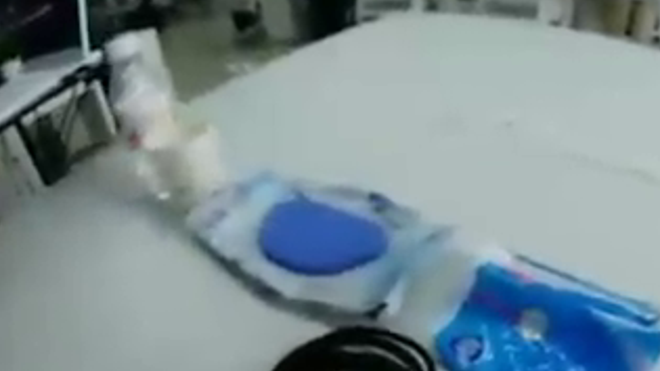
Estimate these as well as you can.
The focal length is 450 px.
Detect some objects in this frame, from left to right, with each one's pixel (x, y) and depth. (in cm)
white plastic bottle: [141, 95], 38.2 cm
white paper cup: [189, 168], 36.9 cm

